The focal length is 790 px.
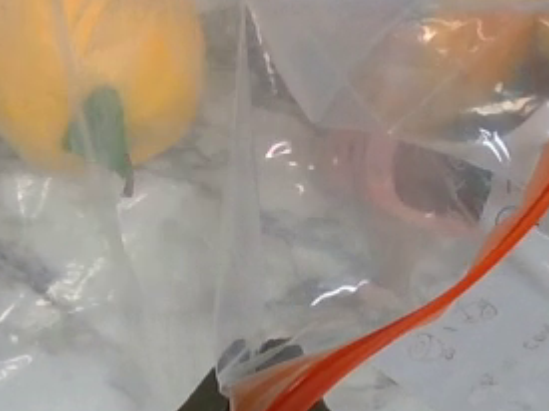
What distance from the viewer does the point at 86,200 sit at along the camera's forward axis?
1.002ft

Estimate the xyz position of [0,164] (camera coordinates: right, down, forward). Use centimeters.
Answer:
(-10.1, -1.5, 29.4)

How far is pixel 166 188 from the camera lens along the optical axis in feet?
1.04

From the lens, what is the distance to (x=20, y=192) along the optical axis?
29.7 cm

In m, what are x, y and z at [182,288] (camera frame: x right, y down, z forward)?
(-0.037, 0.034, 0.320)

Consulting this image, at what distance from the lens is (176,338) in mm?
319

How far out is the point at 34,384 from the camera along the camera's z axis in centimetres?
30.1

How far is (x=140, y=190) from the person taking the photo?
1.026 ft

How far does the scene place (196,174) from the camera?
32.0 centimetres

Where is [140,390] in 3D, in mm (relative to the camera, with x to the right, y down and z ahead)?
(-54, 75, 315)

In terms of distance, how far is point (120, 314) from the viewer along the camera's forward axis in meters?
0.31

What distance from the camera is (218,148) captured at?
0.32 m
